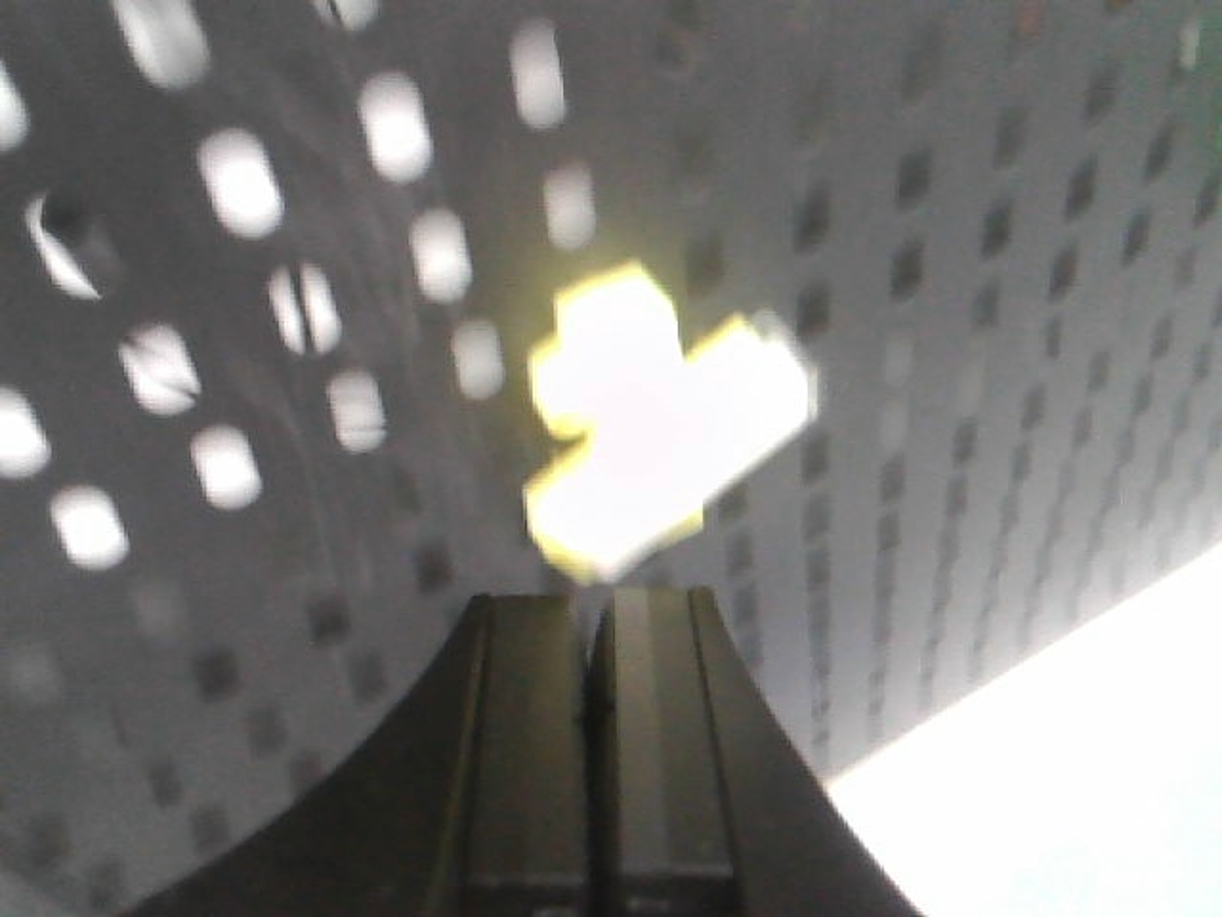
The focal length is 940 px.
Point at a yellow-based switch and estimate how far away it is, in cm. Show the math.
Position in the image: (650, 413)
Edge pixels: (525, 504), (725, 321)
Span in pixels = √((725 − 525)² + (504 − 321)²) = 271 px
Actual span ≈ 4.2 cm
Depth = focal length × actual span / span in pixels = 940 × 4.2 / 271 = 14.6 cm
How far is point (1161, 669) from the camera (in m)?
0.280
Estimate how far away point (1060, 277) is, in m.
0.172
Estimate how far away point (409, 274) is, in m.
0.118
